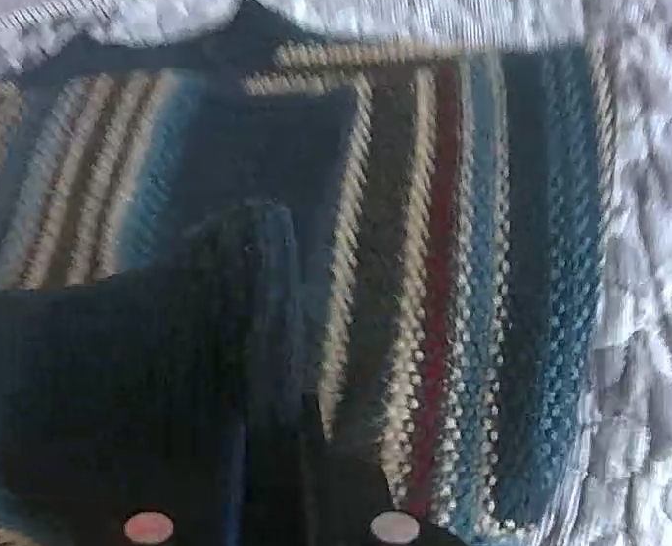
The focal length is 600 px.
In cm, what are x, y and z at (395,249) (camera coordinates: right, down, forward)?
(2.1, -0.8, 20.9)

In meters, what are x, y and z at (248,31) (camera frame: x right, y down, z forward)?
(-0.042, -0.122, 0.284)

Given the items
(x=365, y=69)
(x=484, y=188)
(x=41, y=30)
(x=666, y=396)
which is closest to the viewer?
(x=666, y=396)

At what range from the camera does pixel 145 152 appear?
0.264m

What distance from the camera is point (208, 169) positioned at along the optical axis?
24.9cm

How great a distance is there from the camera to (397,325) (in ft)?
0.649

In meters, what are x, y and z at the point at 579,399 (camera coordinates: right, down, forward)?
(0.076, 0.038, 0.171)

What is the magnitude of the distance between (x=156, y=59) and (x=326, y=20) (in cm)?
9.5

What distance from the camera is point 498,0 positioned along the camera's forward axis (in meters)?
0.244

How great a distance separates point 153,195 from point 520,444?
0.181 metres

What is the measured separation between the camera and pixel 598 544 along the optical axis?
156mm

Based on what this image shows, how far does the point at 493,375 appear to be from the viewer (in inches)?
7.11

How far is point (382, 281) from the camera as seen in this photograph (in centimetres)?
20.5

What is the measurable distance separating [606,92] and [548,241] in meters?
0.070

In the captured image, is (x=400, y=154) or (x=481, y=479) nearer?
(x=481, y=479)

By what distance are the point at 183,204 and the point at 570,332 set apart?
0.160 meters

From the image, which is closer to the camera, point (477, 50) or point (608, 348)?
point (608, 348)

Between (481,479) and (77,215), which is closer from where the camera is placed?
(481,479)

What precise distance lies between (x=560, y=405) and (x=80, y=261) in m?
0.205

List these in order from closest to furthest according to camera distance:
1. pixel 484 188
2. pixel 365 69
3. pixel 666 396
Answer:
pixel 666 396, pixel 484 188, pixel 365 69

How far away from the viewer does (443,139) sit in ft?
0.721

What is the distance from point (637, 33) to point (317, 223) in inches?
6.25

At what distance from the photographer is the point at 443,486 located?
0.171 m
